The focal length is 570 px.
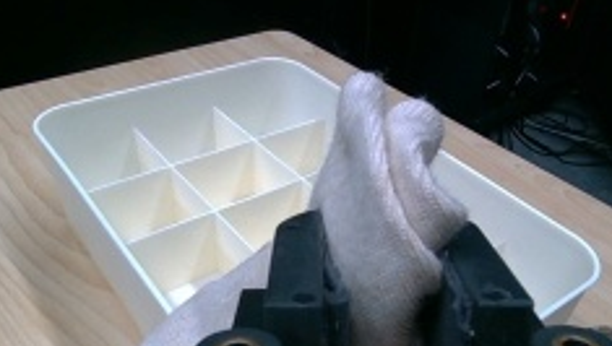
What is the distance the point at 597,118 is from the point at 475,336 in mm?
2184

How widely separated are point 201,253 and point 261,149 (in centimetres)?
9.0

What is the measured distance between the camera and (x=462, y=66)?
1741 millimetres

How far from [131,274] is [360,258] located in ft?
0.665

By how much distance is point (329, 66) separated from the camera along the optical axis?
0.638m

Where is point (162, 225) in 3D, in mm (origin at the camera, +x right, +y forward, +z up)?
(-97, 385, -36)

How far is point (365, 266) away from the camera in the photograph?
87mm

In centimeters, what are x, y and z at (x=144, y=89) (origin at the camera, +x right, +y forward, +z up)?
(-11.1, 39.8, 5.7)

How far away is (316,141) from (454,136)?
0.533 feet

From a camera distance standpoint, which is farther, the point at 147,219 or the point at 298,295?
the point at 147,219

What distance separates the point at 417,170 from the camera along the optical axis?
89 millimetres

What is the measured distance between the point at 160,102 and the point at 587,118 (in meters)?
1.991

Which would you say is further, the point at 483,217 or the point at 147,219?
the point at 147,219

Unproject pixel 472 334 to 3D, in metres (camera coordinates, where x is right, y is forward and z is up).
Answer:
(0.022, 0.073, -0.021)

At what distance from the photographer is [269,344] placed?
6.8 cm

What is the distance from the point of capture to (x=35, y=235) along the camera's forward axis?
381 millimetres

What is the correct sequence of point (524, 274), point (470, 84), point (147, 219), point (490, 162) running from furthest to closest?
point (470, 84) > point (490, 162) > point (147, 219) > point (524, 274)

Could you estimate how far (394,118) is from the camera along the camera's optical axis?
0.093m

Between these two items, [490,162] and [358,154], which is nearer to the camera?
[358,154]

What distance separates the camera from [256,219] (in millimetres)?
355

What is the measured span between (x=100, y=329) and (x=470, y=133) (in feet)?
1.212

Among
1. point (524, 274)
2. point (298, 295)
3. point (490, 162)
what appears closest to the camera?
point (298, 295)

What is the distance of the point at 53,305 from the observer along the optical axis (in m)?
0.330
